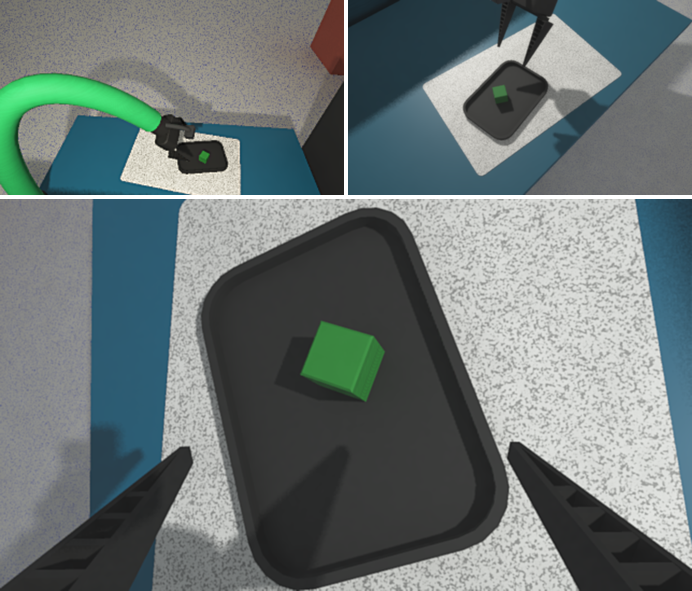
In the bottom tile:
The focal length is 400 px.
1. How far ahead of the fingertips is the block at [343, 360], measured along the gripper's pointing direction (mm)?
83
